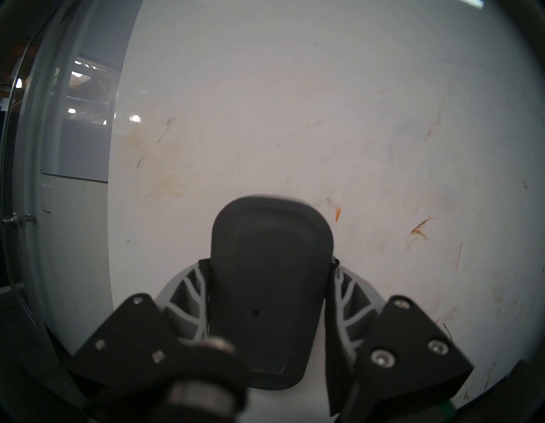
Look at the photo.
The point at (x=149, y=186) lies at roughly 17 centimetres from the camera.
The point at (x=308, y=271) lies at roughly 9 centimetres from the camera.
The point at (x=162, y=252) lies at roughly 17 centimetres from the camera.
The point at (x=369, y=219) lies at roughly 12 centimetres from the camera.
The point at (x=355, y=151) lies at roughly 12 centimetres from the camera.
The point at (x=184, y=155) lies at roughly 16 centimetres from the camera.
